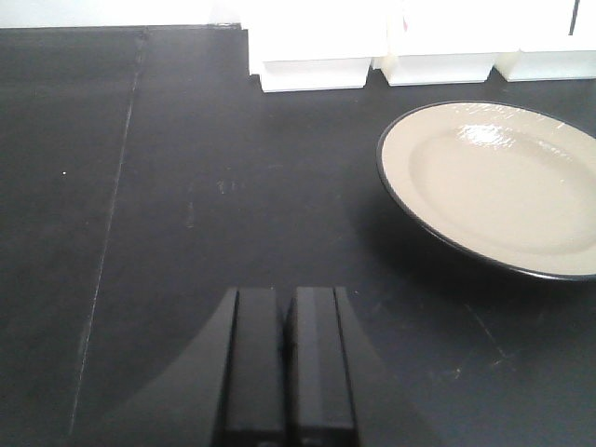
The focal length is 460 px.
whether pixel <211, 381> is farther from the viewer than pixel <79, 16>
Write 1 for yes and 0 for no.
0

What's the camera's distance to pixel <242, 29>? Answer in a sentence.
That's 70.1 centimeters.

How far away does pixel <386, 349> sit from the point where this was shot? Tell me briefly.
Looks like 32.0 centimeters.

Would you say pixel <288, 425> is behind pixel <221, 172>, depth-wise, from the camera's view? Write 1 for yes and 0 for no.
0

